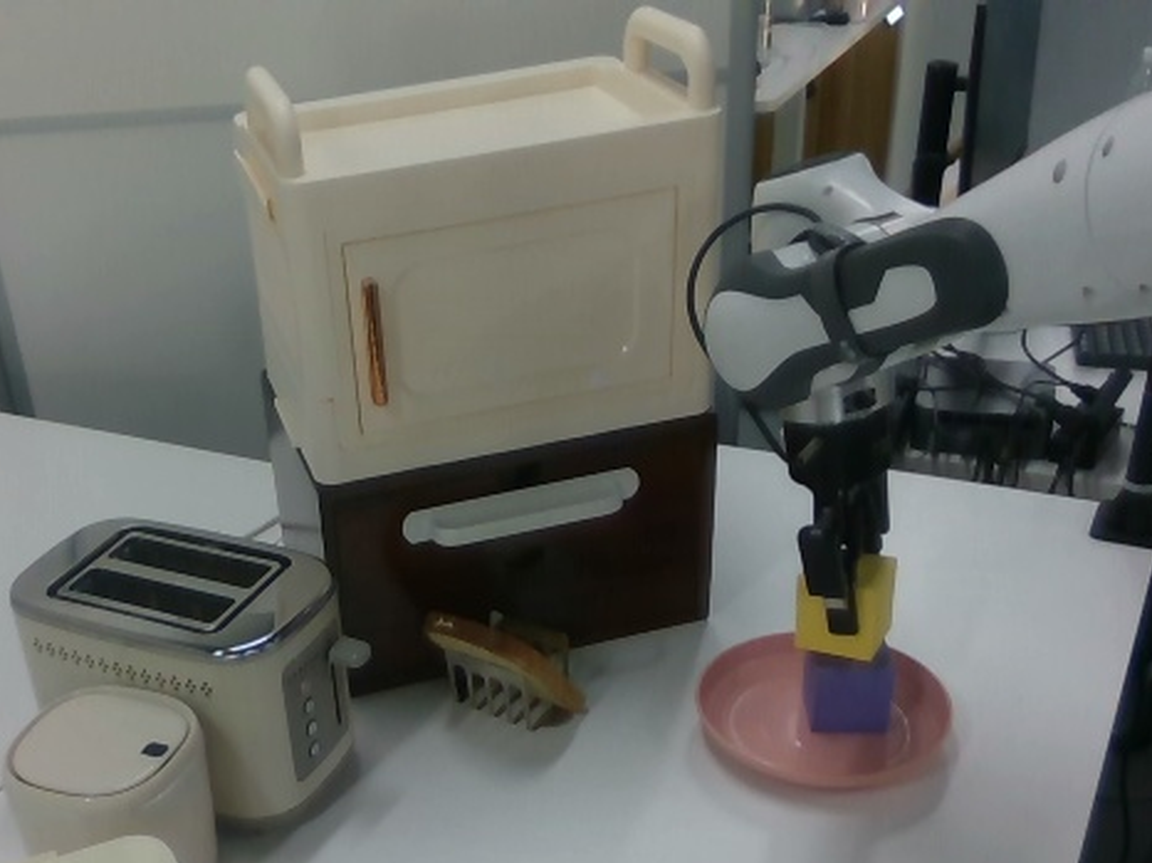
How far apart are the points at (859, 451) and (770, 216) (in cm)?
18.5
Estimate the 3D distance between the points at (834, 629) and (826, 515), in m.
0.097
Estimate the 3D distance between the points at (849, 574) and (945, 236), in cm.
38.7
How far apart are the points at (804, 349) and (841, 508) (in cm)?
23.2
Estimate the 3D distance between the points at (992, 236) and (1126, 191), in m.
0.080
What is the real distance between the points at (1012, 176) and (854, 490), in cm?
38.1
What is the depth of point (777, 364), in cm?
94.4
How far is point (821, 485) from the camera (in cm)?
111.7
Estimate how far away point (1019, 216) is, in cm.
77.0
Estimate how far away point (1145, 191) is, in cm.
69.7
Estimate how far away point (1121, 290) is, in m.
0.745
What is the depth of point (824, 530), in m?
1.102
